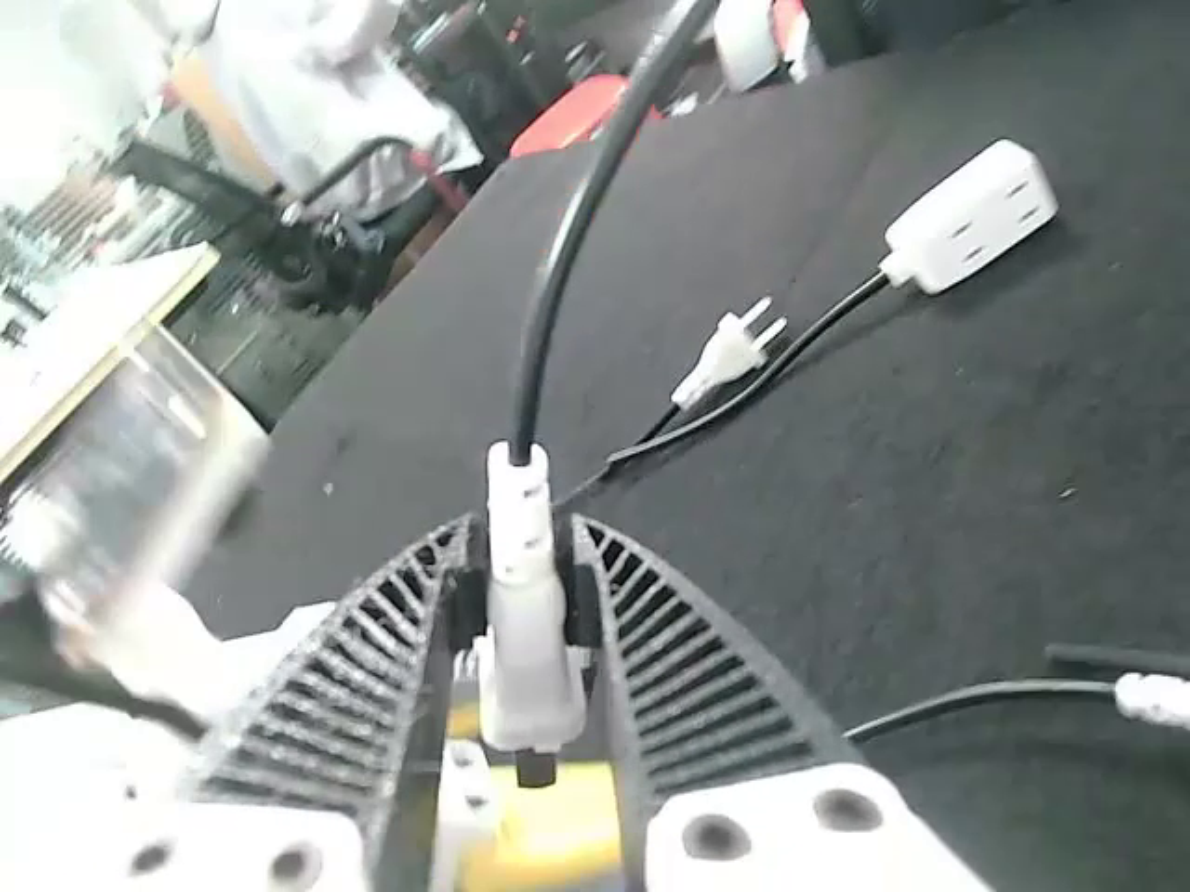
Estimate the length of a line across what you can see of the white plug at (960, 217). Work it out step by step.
Actual span ≈ 3.4 cm
Opposite edges: (937, 184), (992, 261)
Span in pixels = √((992 − 937)² + (261 − 184)²) = 95 px
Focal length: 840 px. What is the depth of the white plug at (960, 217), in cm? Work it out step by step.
Depth = focal length × actual span / span in pixels = 840 × 3.4 / 95 = 30.1 cm
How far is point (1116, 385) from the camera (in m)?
0.242
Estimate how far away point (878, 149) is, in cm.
41.1
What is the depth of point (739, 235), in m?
0.443
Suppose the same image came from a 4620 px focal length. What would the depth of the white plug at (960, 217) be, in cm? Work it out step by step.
Depth = focal length × actual span / span in pixels = 4620 × 3.4 / 95 = 165.3 cm
